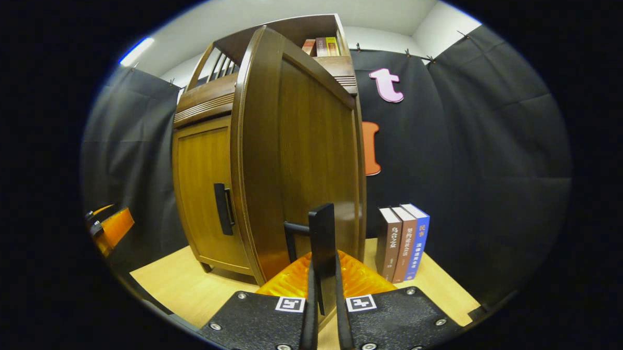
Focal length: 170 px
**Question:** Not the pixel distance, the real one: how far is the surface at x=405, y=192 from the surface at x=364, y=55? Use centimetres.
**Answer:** Approximately 101.5 cm.

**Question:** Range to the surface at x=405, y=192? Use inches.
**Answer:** Approximately 31.2 in.

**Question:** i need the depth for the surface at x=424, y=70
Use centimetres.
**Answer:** Approximately 69.1 cm.

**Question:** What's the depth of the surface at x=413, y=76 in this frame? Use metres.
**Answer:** Approximately 0.720 m.

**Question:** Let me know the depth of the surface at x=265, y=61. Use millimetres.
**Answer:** Approximately 123 mm.

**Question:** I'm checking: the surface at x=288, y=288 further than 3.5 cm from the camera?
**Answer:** Yes.

